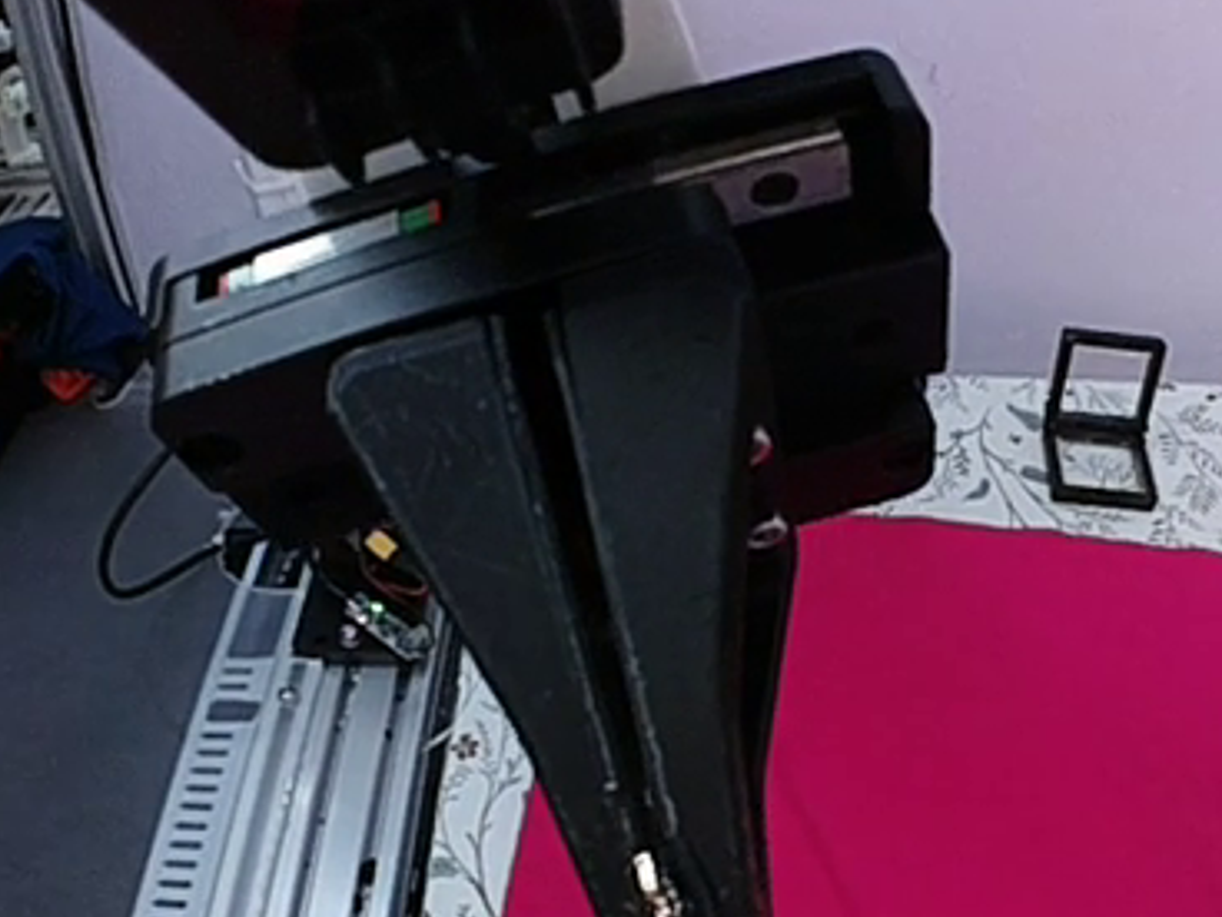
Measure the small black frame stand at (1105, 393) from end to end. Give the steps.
Physical size ≈ 11.2 cm
Edge pixels: (1098, 505), (1109, 332)
Size in pixels = √((1109 - 1098)² + (505 - 332)²) = 173 px
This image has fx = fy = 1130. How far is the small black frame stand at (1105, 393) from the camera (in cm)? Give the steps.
Depth = focal length · physical size / size in pixels = 1130 · 11.2 / 173 = 73.2 cm
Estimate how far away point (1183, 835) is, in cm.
51.1
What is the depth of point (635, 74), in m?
0.15
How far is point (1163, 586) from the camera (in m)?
0.63
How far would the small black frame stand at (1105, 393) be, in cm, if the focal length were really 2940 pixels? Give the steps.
Depth = focal length · physical size / size in pixels = 2940 · 11.2 / 173 = 190.3 cm
